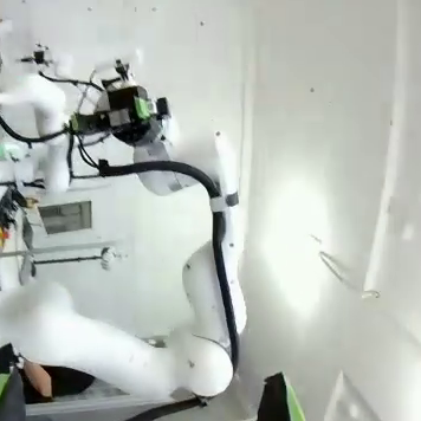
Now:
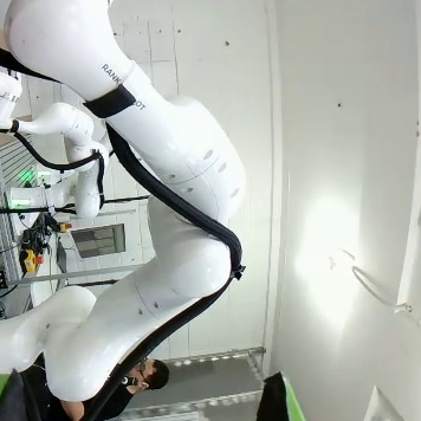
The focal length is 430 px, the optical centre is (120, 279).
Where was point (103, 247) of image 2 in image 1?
[69, 223]
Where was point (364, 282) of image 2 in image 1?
[332, 267]
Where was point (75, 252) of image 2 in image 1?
[41, 228]
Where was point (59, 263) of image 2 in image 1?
[25, 238]
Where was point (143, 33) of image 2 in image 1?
[118, 11]
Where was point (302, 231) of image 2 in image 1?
[269, 214]
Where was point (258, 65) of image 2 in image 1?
[232, 48]
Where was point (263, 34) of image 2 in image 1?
[239, 18]
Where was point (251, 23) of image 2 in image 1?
[228, 5]
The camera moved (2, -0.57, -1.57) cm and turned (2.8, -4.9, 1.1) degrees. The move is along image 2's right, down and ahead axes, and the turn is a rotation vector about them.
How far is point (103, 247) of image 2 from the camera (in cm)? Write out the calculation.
In image 1: (69, 223)
Lens distortion: small
Corrected for the turn = (69, 223) rotated by (-2.8, 4.9, -1.1) degrees = (105, 245)
Shift in x = 105 - 103 = 2 px, too small to triangulate
Depth ≈ 290.7 cm
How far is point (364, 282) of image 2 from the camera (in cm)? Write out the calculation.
In image 1: (332, 267)
Lens distortion: too large to triangulate
Depth ≈ 233.1 cm
